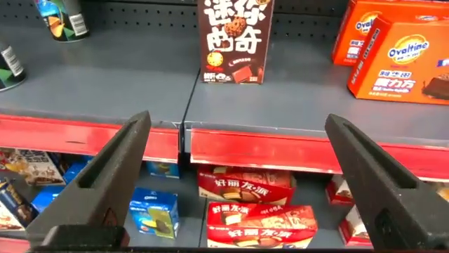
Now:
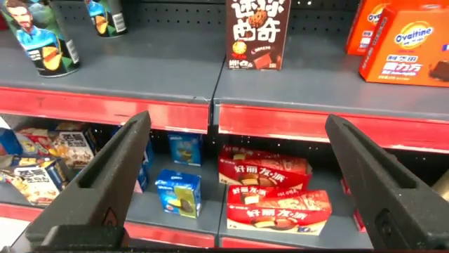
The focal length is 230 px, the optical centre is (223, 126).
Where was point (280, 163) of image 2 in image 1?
[264, 176]
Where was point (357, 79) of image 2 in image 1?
[346, 94]
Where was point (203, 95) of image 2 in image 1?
[171, 119]
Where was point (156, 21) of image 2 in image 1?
[124, 23]
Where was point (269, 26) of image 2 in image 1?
[248, 35]
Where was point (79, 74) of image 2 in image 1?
[23, 89]
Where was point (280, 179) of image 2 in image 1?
[264, 193]
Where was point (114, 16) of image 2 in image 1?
[71, 17]
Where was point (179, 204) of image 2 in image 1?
[154, 224]
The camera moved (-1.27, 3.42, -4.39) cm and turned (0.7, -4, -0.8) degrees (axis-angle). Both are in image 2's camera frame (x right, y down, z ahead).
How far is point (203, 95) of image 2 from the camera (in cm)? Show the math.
Same point in image 1: (171, 119)
Lens distortion: small
With the camera's turn undone = (171, 119) rotated by (-0.7, 4, 0.8) degrees = (188, 121)
Shift in y = 121 - 95 = 26 px
Pixels from centre = 121 - 126 = -5 px
Depth = (focal length * move down - pixels from centre * move ahead) / shift = (230 * 3.42 - (-5) * (-4.39)) / 26 = (786.6 - 21.95) / 26 = 764.65 / 26 = 29.4 cm
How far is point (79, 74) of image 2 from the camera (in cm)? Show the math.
Same point in image 1: (23, 89)
Lens distortion: small
With the camera's turn undone = (23, 89) rotated by (-0.7, 4, 0.8) degrees = (50, 91)
Shift in x = 50 - 79 = -29 px
Pixels from centre = 50 - 223 = -173 px
Depth = (focal length * move right - pixels from centre * move ahead) / shift = (230 * (-1.27) - (-173) * (-4.39)) / (-29) = (-292.1 - 759.47) / (-29) = -1051.57 / (-29) = 36.3 cm
